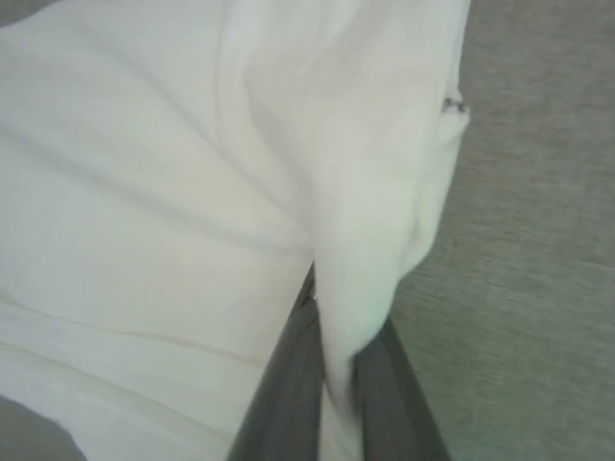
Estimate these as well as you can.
> Is the camera closer to the point at (401, 375) than to the point at (202, 380)? Reply YES or NO.
YES
> Estimate the distance between the camera and the point at (188, 328). Use m.
Approximately 0.119 m
> From the camera, how far is the point at (608, 113), in m?
Approximately 0.074 m
> please estimate depth for the point at (30, 228)
Use m.
Approximately 0.141 m
> Can you tell me which is farther away, the point at (511, 445) or the point at (43, 82)?
The point at (43, 82)
> If I drew a straight line from the point at (401, 375) to the point at (608, 113), how long would it be, in m?
Approximately 0.085 m
